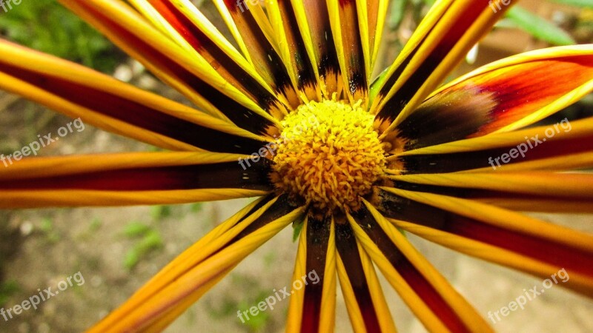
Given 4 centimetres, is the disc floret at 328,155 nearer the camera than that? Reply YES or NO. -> NO
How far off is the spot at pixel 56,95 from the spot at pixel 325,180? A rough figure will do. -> ~3 centimetres
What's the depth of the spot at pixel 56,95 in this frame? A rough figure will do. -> Close to 6 centimetres.
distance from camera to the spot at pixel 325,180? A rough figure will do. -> About 8 centimetres from the camera.
